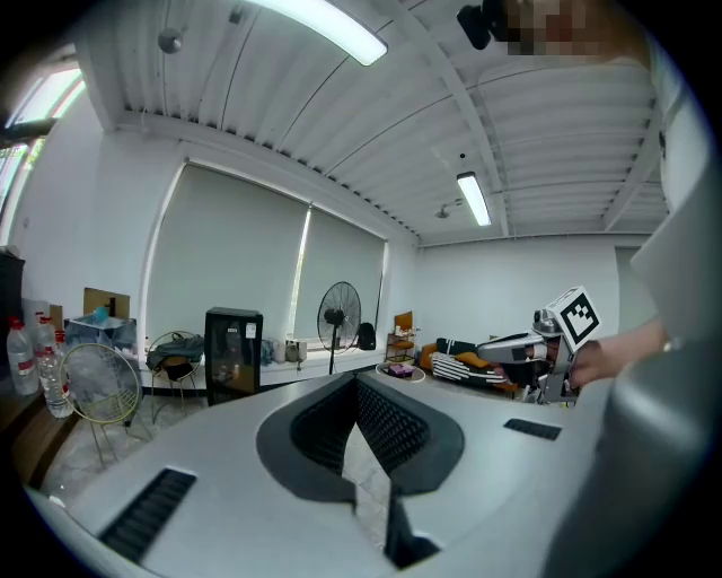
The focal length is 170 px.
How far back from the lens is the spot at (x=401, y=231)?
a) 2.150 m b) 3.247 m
b
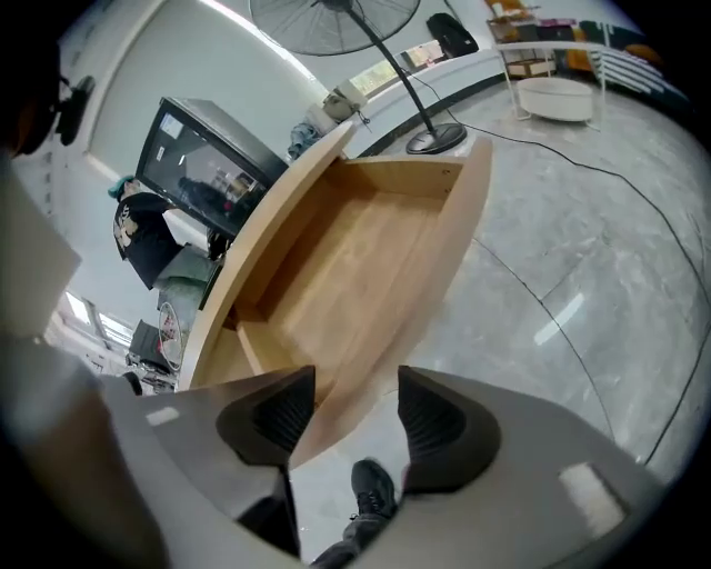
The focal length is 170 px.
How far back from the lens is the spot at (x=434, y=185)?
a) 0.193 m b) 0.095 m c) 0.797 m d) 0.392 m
a
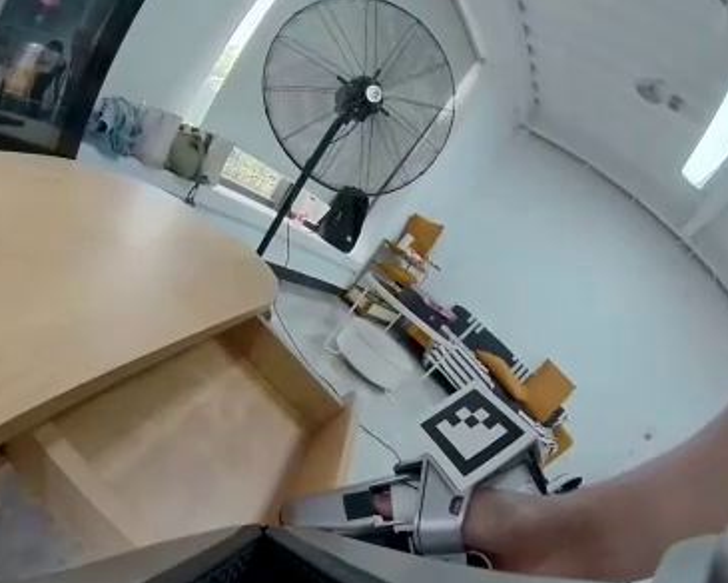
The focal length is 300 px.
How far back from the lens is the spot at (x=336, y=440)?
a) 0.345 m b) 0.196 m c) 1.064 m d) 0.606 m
a
